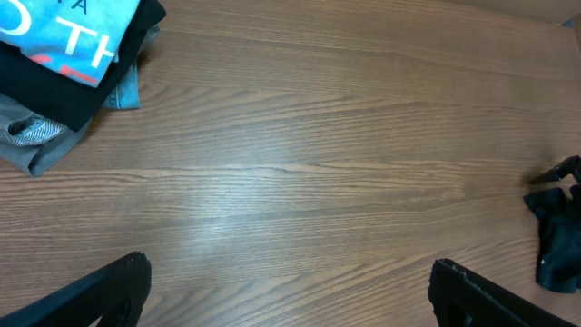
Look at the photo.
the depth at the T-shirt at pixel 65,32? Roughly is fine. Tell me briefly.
Looks like 26cm.
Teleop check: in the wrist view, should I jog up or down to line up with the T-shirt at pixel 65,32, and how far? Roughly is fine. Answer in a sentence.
Moving 6cm up aligns it.
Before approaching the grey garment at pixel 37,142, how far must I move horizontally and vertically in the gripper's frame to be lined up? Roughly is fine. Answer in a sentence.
Shift 27cm left and 4cm down.
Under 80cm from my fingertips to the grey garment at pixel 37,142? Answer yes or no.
Yes
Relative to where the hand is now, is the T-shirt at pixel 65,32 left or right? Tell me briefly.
Left, as far as I can tell.
